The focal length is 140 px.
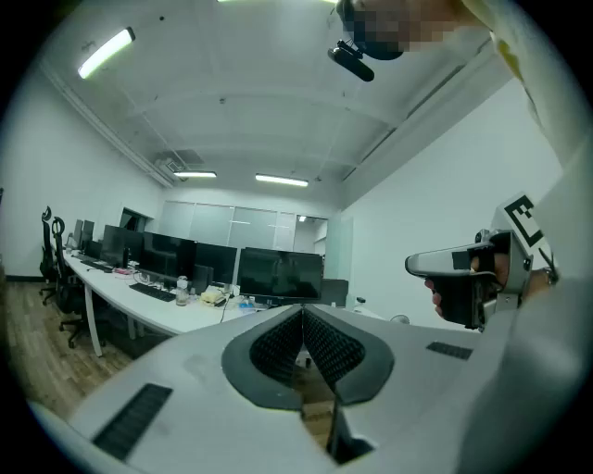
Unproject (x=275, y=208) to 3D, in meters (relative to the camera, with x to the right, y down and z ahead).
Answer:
(-0.612, -0.724, 3.598)

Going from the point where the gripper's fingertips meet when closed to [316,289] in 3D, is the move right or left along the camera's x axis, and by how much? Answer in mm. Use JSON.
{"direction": "right", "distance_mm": 125}

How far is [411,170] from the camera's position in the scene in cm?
145.1

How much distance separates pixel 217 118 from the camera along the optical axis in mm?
1971

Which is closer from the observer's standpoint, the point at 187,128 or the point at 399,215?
the point at 399,215

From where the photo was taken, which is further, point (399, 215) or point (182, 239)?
point (399, 215)

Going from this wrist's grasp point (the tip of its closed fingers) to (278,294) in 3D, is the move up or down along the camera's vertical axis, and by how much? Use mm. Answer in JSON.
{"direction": "down", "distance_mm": 375}

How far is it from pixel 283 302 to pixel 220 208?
3.265 metres

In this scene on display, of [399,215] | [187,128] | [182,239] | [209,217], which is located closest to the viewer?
[182,239]

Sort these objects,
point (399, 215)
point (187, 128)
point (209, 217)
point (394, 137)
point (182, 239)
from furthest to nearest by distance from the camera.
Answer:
1. point (209, 217)
2. point (187, 128)
3. point (394, 137)
4. point (399, 215)
5. point (182, 239)

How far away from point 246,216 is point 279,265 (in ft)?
9.231

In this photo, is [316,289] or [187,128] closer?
[316,289]

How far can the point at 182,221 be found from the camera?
3136 millimetres

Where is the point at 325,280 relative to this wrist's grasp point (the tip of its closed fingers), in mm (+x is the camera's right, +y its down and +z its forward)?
(218, 326, 1036)

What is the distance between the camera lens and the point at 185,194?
3243 millimetres

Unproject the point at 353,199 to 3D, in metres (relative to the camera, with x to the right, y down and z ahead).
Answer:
(1.292, -0.878, 3.152)

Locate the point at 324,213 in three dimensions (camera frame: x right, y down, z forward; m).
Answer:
(0.705, -0.632, 3.781)

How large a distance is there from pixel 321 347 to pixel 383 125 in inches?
125.83

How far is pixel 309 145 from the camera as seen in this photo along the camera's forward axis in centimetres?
279.4

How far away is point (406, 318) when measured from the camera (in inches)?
21.30

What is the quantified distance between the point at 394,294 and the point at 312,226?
9.216ft

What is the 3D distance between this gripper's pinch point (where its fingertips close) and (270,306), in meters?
1.057

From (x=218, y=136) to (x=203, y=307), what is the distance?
133.00 inches

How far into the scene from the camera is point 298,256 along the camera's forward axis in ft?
3.523

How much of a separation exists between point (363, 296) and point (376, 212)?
1.420 metres

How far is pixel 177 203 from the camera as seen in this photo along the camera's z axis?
3178 mm

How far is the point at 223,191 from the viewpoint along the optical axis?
342.5cm
